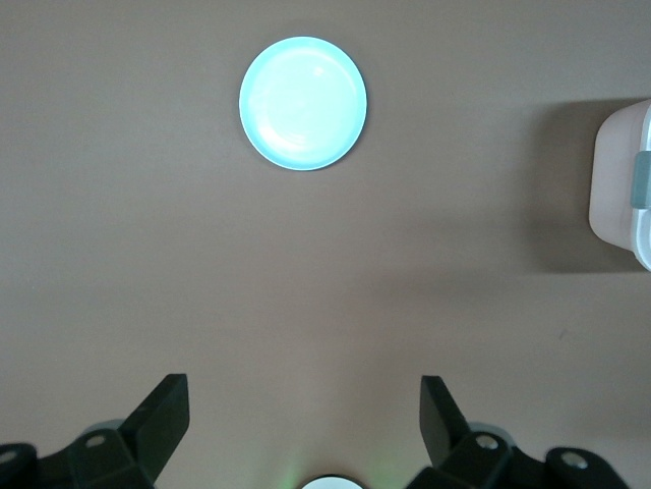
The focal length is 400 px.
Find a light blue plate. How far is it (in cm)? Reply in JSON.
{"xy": [303, 102], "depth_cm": 57.6}
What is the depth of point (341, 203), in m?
0.61
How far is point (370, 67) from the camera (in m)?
0.57
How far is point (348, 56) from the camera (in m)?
0.57
